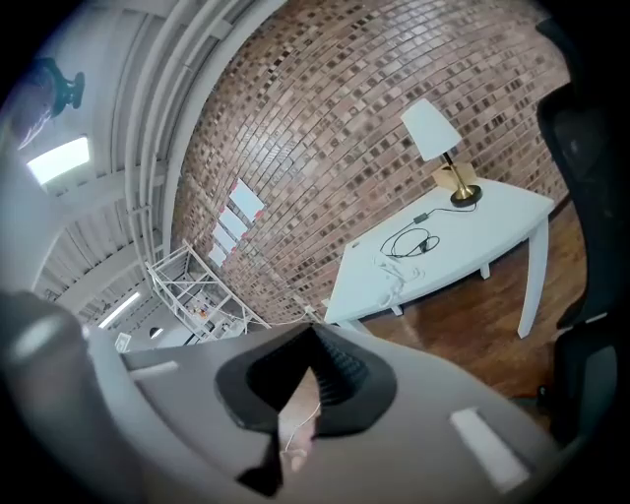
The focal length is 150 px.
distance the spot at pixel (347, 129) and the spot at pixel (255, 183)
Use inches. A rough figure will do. 28 in
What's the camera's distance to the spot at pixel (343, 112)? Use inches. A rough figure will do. 24 in
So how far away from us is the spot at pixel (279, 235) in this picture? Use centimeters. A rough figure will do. 115 cm
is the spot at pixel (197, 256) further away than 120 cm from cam yes
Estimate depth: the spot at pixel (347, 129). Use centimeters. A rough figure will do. 66 cm
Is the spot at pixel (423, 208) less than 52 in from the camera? yes
